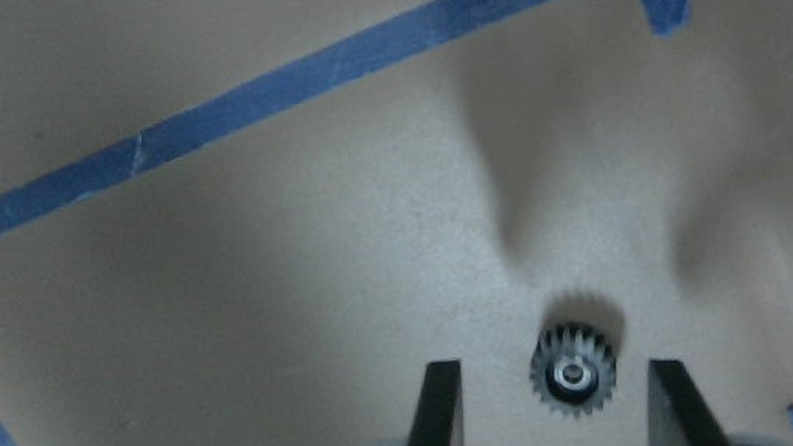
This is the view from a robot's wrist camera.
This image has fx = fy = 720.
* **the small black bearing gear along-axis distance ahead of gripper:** 29 millimetres.
